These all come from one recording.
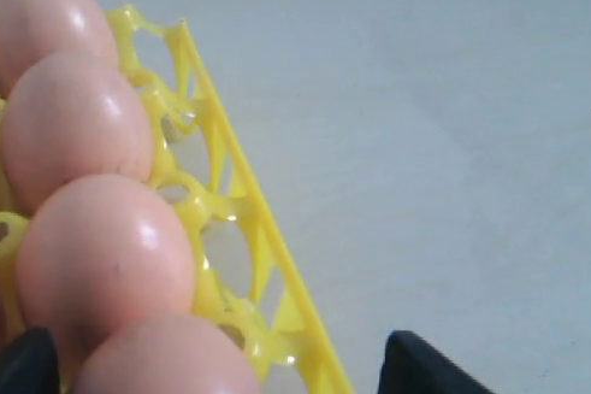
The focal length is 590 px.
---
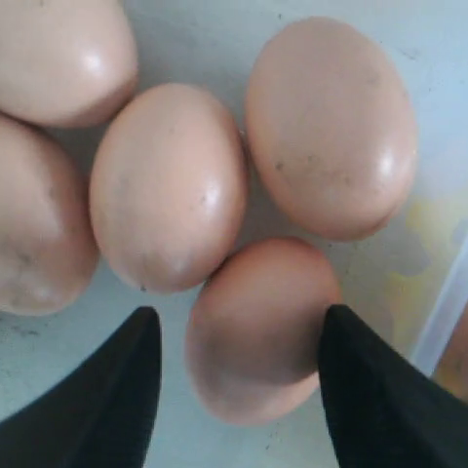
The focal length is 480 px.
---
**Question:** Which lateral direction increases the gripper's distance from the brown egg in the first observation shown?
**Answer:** Right.

